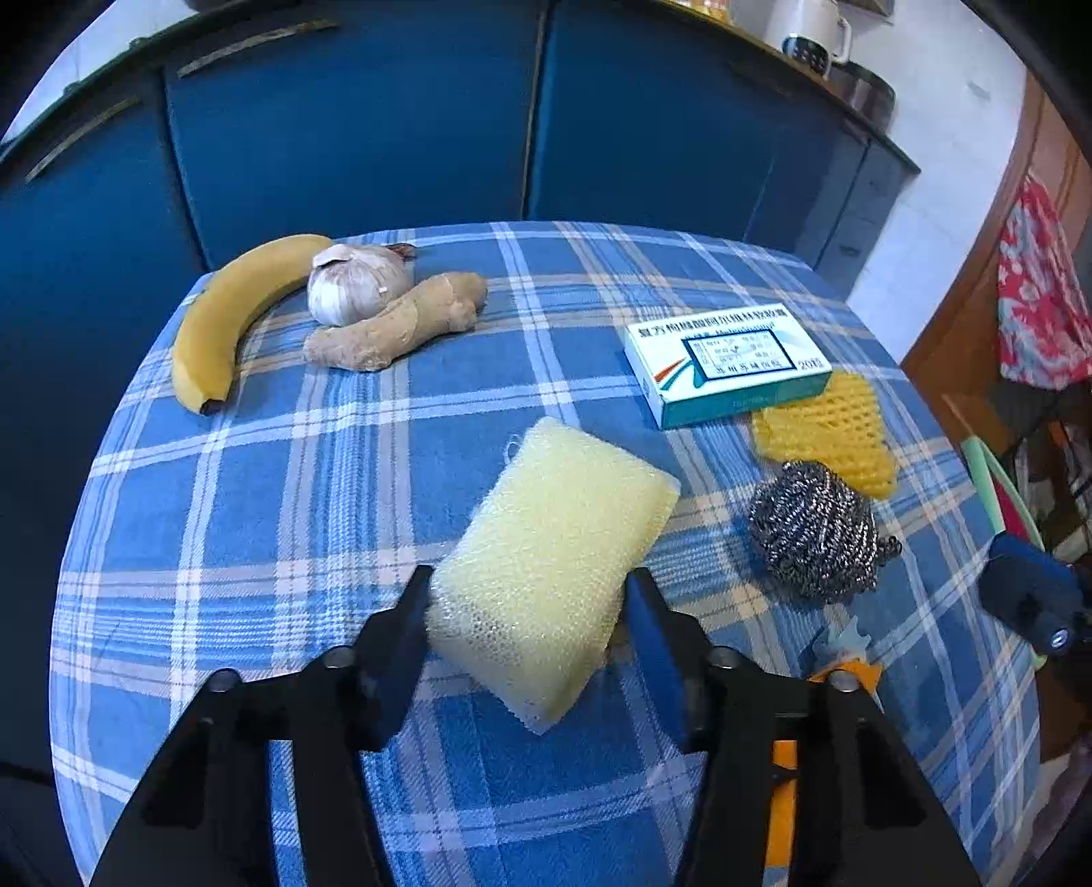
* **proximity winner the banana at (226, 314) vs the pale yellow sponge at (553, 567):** the pale yellow sponge
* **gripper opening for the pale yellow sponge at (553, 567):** 48 mm
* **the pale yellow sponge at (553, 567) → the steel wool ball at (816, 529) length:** 83 mm
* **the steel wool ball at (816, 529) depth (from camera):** 109 mm
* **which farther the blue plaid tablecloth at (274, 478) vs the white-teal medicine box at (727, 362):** the white-teal medicine box
